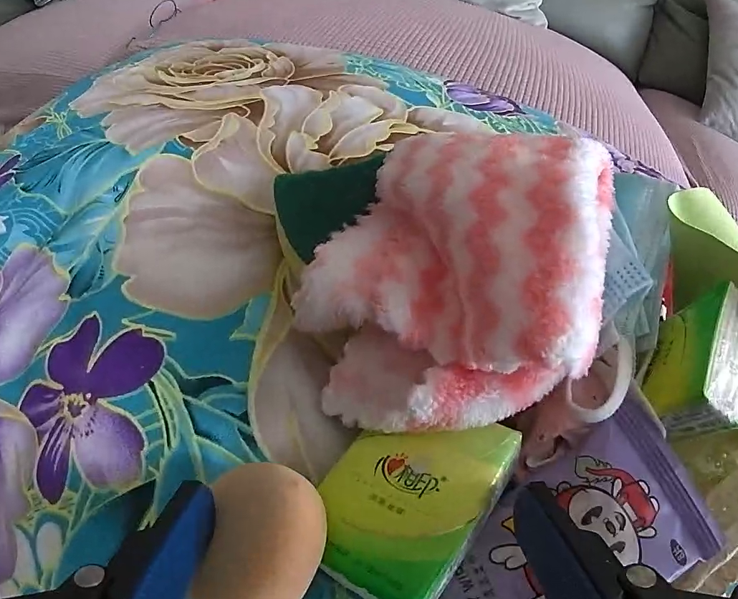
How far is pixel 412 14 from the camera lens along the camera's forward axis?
0.51 metres

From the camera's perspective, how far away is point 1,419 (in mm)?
124

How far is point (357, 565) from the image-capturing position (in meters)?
0.10

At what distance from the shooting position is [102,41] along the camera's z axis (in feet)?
1.66

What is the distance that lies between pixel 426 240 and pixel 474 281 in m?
0.03

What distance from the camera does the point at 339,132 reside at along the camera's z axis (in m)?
0.26

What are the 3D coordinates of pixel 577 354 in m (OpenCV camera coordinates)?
(0.047, 0.011, 0.091)

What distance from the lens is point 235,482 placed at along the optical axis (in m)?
0.10

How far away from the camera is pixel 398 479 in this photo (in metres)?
0.11

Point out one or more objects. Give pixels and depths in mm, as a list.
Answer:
- pink-and-white fluffy cloth (471, 286): 110 mm
- floral-covered bench (26, 308): 158 mm
- green tissue pack (420, 526): 103 mm
- tan egg-shaped sponge (259, 544): 91 mm

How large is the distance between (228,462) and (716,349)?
0.16 meters

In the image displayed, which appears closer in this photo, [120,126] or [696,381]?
[696,381]

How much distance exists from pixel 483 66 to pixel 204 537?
18.76 inches

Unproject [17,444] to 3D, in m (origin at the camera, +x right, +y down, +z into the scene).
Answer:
(-0.133, 0.048, 0.120)

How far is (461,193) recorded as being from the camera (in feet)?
0.39

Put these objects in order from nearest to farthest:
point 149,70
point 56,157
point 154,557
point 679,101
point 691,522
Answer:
point 154,557 → point 691,522 → point 56,157 → point 149,70 → point 679,101

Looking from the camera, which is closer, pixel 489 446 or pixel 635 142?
pixel 489 446

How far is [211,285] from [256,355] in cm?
4.0
